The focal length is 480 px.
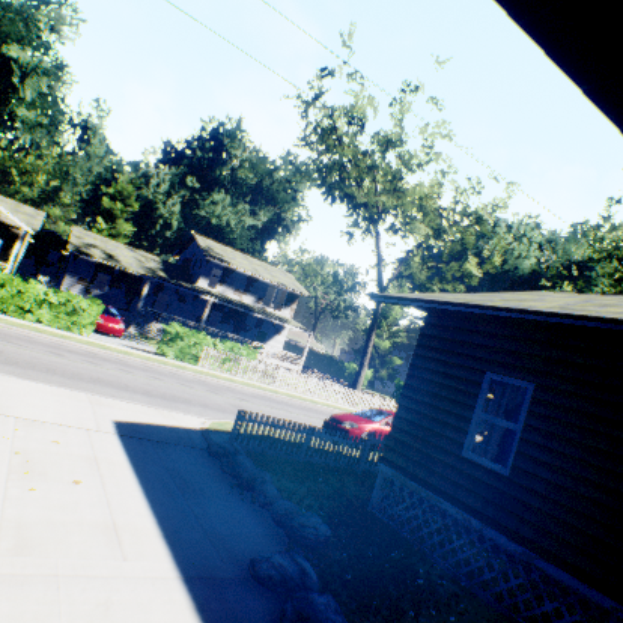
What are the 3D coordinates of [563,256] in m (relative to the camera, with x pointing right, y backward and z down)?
(41.07, -76.13, -8.84)

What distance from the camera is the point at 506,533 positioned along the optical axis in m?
7.43

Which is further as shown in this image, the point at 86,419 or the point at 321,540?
the point at 86,419

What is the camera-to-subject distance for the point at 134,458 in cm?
911

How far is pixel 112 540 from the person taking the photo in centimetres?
590

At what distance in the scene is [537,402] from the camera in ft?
25.2

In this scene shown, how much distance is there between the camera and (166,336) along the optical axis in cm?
2625

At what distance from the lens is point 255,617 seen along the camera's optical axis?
5.18 m

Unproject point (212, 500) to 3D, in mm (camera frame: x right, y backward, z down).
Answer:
(-1642, -8191, 3206)

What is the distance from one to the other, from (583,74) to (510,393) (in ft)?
39.8

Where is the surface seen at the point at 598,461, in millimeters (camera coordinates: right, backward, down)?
(4113, -6625, 2147)

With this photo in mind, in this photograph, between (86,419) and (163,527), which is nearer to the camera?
(163,527)

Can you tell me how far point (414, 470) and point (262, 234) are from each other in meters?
55.8

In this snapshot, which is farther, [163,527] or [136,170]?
[136,170]

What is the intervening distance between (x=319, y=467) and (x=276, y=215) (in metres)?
57.3

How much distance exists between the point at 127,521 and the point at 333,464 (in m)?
7.31

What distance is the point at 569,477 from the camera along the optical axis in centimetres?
688

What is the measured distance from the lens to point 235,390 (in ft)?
75.1

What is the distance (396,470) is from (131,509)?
5.25 m

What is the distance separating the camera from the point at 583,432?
22.7ft

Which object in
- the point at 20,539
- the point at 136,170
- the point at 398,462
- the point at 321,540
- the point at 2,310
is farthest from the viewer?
the point at 136,170

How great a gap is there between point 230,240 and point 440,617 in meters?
55.9

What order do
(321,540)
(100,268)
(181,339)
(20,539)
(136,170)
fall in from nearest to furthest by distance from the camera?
(20,539), (321,540), (181,339), (100,268), (136,170)
